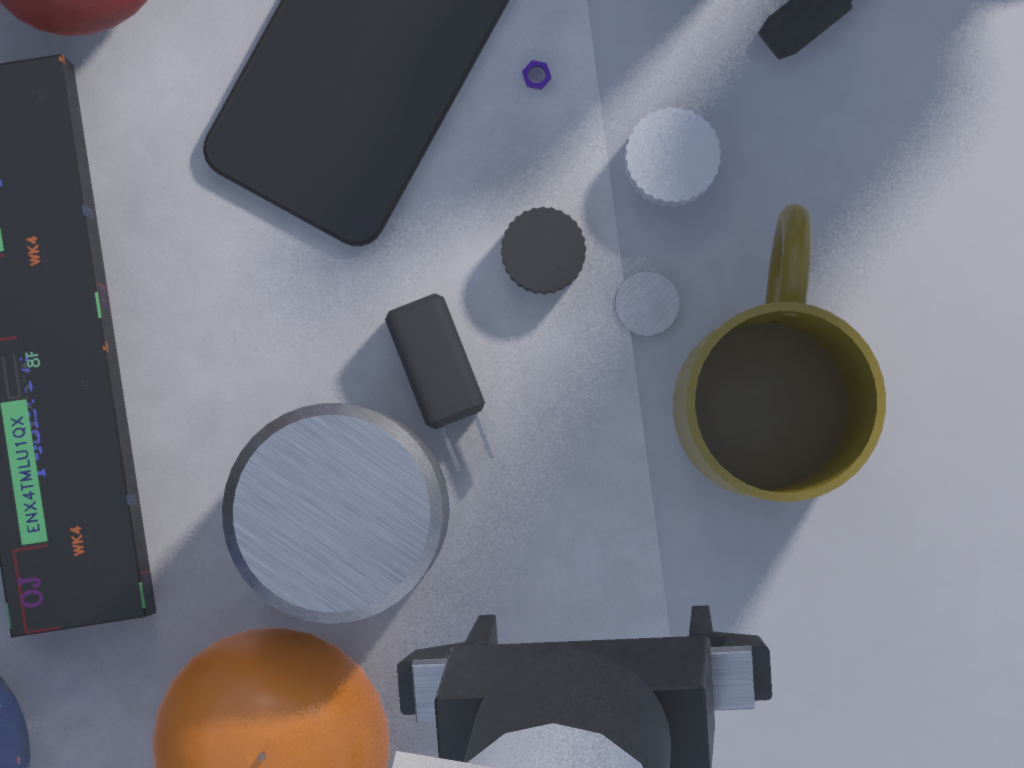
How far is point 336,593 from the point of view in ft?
3.977

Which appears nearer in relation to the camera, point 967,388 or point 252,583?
point 252,583

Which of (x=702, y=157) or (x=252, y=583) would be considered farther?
(x=702, y=157)

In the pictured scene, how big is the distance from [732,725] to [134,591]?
8.77 inches

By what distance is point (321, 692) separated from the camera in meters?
1.253

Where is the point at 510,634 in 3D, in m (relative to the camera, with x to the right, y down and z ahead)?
(-0.001, 0.091, 1.322)

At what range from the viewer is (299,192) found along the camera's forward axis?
131.7 centimetres

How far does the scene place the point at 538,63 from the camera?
51.99 inches

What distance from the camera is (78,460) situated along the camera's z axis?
1287 millimetres

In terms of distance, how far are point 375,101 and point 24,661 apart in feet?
0.789

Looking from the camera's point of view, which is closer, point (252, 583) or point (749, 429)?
point (252, 583)

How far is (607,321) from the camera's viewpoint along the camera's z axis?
1.324 m

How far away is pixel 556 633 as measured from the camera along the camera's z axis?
1321 millimetres

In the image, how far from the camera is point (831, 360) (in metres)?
1.320

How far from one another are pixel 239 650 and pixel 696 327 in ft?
0.680

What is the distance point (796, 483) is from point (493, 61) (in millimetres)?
189

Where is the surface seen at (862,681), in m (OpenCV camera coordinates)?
(0.128, 0.108, 1.322)
